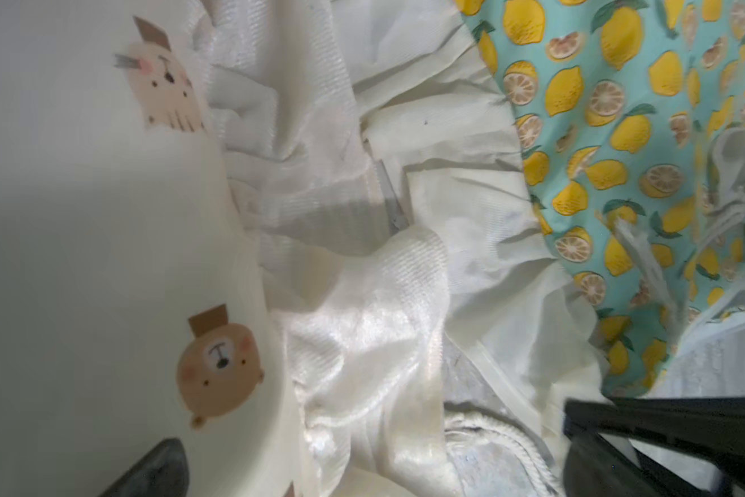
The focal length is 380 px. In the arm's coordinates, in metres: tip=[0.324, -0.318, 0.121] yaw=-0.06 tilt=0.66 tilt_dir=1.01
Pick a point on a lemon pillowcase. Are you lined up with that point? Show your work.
Lemon pillowcase: pixel (654, 12)
Where the gripper would land if lowered vertically: (307, 362)
Error right in the picture: about 0.164 m
Error up in the picture: about 0.165 m
Picture right, in the arm's axes = (cos(yaw), sin(yaw)) = (cos(-0.06), sin(-0.06)) = (0.998, -0.060)
Picture up, in the arm's axes = (-sin(yaw), cos(yaw)) = (0.060, 0.998)
Move = error right * picture right + error up * picture up = 0.164 * (0.998, -0.060) + 0.165 * (0.060, 0.998) = (0.174, 0.155) m
New position = tip + move = (0.324, -0.318) + (0.174, 0.155) = (0.498, -0.163) m
Distance to move = sqrt(0.174^2 + 0.155^2) = 0.233 m
Lined up (within 0.02 m)? 0.233 >= 0.02, so no
